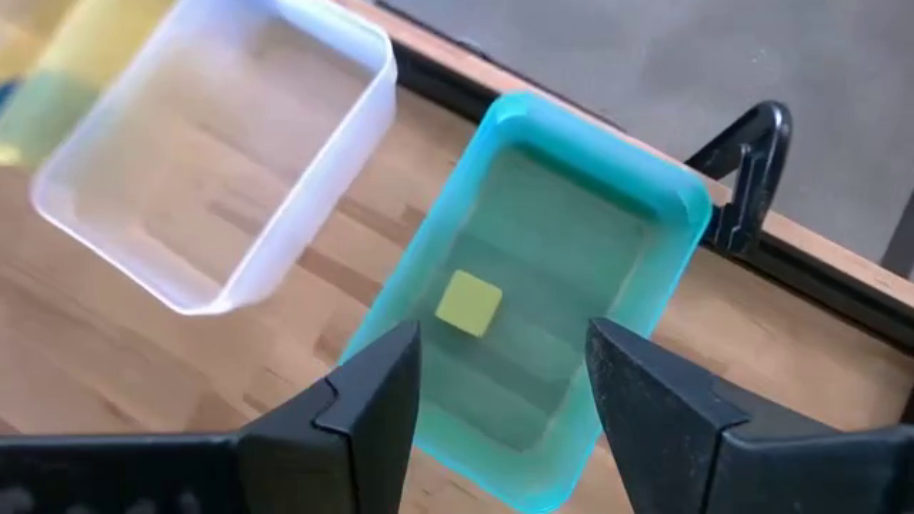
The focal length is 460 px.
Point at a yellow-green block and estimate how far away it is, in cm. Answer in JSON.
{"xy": [467, 303], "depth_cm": 26.6}
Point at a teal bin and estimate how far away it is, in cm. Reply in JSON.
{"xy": [627, 200], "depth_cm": 29.6}
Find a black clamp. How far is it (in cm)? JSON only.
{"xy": [750, 163], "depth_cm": 27.9}
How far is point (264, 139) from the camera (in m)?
0.322
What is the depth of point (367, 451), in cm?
6.6
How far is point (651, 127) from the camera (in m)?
1.158
